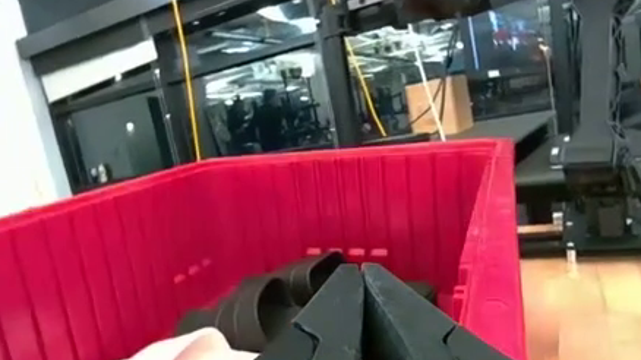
Q1. For my depth test, please say which of the pink slide at pixel (183,359) and the black slide at pixel (268,305) is the farther object.
A) the pink slide
B) the black slide
A1. B

Q2. I'd like the distance from the camera to pixel (299,332).
A) 69 millimetres
B) 145 millimetres
A2. A

Q3. please estimate depth for pixel (455,97)
A) 2439 millimetres
B) 1388 millimetres
A3. B

Q4. Pixel (167,335): more than 1200 millimetres from the lens or not?
A) Yes
B) No
A4. B

Q5. For this image, determine the depth of pixel (101,6).
A) 4732 millimetres
B) 2858 millimetres
C) 1726 millimetres
A5. A

